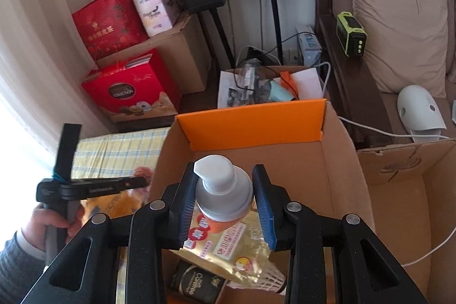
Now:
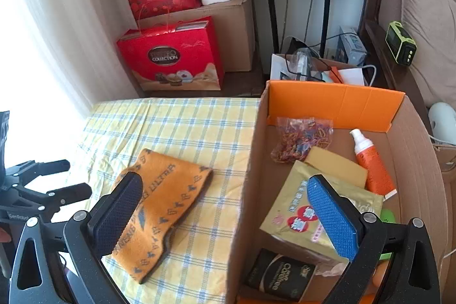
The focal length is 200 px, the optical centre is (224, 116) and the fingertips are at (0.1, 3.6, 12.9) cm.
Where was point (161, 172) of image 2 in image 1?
[112, 198]
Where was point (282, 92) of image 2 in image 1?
[194, 123]
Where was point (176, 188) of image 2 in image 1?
[123, 210]
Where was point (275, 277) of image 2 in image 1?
[190, 284]
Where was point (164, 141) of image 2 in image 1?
[117, 172]
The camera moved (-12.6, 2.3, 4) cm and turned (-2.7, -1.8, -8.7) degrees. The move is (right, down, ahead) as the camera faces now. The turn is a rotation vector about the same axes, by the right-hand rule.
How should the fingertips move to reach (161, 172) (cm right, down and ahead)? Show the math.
Same point in image 1: (112, 198)
Lens distortion: too large to triangulate
Depth ≈ 28.9 cm
Right of the camera ≈ -9.8 cm
Down from the camera ≈ 8.6 cm
From the fingertips = (right, down, depth) − fingertips = (-9.8, 8.6, 28.9) − (0.1, 3.6, 12.9) = (-9.9, 5.0, 16.0) cm
Between the fingers? no
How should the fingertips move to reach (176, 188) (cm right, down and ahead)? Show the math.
Same point in image 1: (123, 210)
Lens distortion: too large to triangulate
Depth ≈ 27.2 cm
Right of the camera ≈ -7.0 cm
Down from the camera ≈ 10.5 cm
From the fingertips = (right, down, depth) − fingertips = (-7.0, 10.5, 27.2) − (0.1, 3.6, 12.9) = (-7.1, 6.9, 14.3) cm
Between the fingers? no
